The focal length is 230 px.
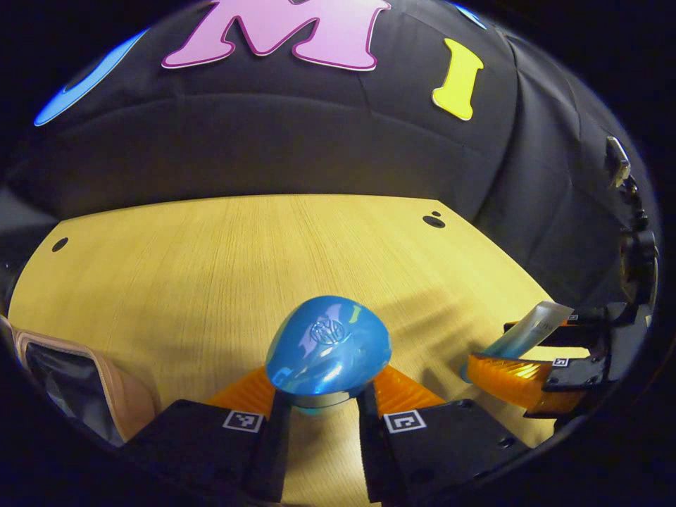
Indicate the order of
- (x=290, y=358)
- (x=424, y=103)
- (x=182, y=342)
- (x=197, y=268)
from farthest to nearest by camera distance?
(x=424, y=103)
(x=197, y=268)
(x=182, y=342)
(x=290, y=358)

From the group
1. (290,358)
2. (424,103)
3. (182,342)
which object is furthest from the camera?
(424,103)

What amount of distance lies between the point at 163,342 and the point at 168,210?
310 mm

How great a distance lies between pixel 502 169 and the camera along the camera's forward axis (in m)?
0.57

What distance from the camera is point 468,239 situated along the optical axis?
44.3cm

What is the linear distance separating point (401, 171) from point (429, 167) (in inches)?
3.41

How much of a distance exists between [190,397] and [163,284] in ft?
0.51

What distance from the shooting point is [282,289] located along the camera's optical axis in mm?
244

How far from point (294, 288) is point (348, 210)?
0.25 m

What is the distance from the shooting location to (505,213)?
620 mm

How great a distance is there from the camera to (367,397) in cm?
8.9

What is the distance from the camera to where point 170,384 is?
0.390 feet

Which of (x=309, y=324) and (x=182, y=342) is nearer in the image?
(x=309, y=324)

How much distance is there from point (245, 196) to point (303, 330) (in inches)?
15.97

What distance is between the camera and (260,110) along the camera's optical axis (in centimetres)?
29.3

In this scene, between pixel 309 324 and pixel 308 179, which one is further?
pixel 308 179

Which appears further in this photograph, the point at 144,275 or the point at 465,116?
the point at 465,116

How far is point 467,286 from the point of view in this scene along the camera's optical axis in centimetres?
30.2

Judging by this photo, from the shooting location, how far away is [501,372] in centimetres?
10.6

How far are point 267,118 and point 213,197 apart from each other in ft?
0.68

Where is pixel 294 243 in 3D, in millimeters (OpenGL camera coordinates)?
(-61, 15, -318)

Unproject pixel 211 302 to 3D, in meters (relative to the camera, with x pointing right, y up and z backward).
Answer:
(-0.132, -0.058, -0.207)

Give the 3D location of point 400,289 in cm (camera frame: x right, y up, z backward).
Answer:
(7.8, -5.0, -27.6)
